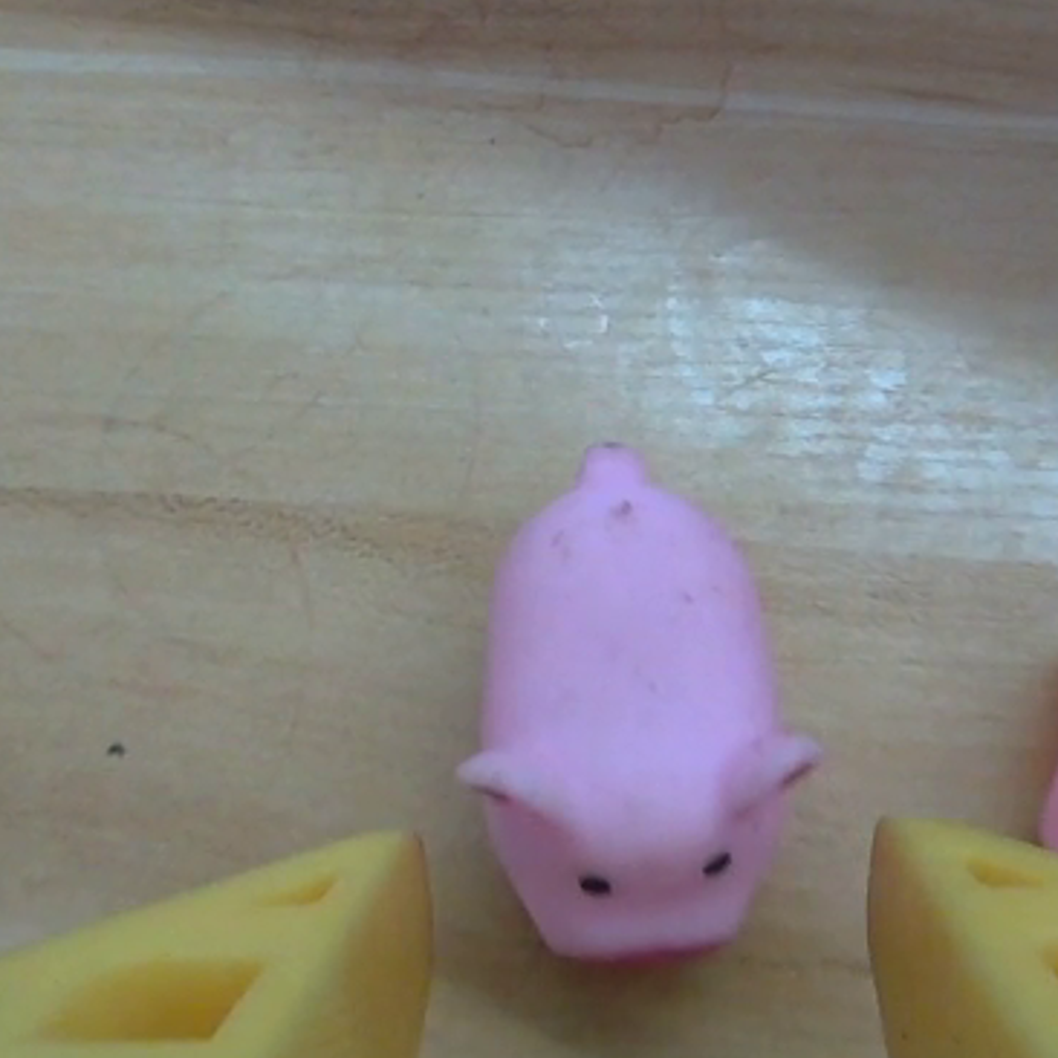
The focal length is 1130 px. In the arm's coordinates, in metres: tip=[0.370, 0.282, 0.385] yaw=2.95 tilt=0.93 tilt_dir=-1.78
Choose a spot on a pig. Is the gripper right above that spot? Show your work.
Pig: at (628, 692)
Going straight down, the gripper lands at: (648, 882)
Offset right in the picture ≈ -0.001 m
Offset up in the picture ≈ 0.016 m
Picture right, in the arm's axes = (cos(yaw), sin(yaw)) = (cos(2.95), sin(2.95)) = (-0.982, 0.190)
Picture up, in the arm's axes = (-sin(yaw), cos(yaw)) = (-0.190, -0.982)
Move = offset right * picture right + offset up * picture up = -0.001 * (-0.982, 0.190) + 0.016 * (-0.190, -0.982) = (-0.002, -0.016) m
Target = tip + move = (0.370, 0.282) + (-0.002, -0.016) = (0.368, 0.266) m
Distance to move = sqrt((-0.002)^2 + (-0.016)^2) = 0.016 m
Lined up (within 0.02 m)? 0.016 < 0.02, so yes
